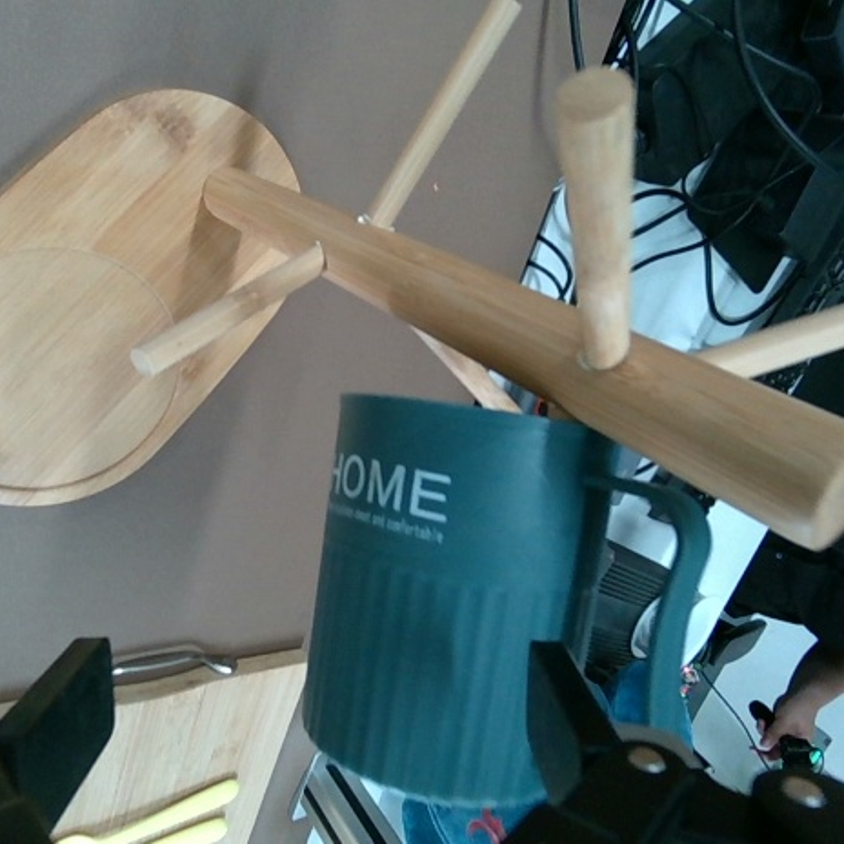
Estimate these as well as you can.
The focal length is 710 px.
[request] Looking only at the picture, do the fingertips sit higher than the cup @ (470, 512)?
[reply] No
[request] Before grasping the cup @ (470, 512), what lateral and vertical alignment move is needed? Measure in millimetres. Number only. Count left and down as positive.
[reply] [-35, -39]
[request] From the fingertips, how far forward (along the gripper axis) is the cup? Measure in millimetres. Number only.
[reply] 6
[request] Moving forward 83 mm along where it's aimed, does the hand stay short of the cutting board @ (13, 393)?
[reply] Yes
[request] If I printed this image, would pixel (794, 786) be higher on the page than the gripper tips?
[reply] No
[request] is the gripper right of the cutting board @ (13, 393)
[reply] Yes
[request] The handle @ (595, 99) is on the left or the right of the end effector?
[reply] right
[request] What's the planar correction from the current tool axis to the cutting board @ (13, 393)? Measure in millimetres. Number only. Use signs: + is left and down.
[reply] [149, -58]
